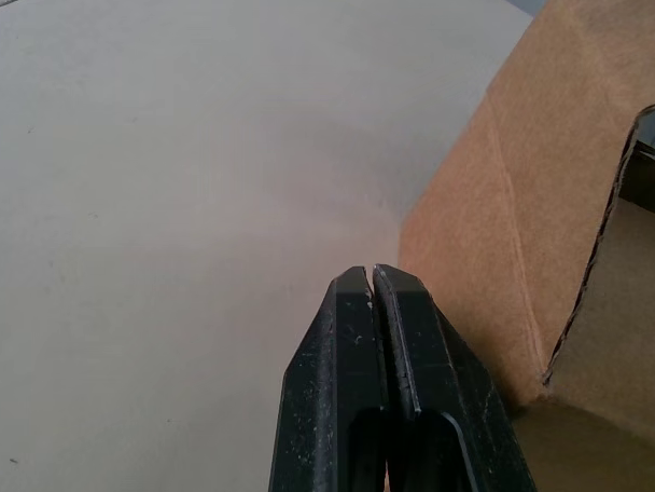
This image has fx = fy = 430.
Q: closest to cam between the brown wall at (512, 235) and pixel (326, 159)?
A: the brown wall at (512, 235)
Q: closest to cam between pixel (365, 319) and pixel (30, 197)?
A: pixel (365, 319)
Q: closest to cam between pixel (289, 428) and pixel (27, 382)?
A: pixel (289, 428)
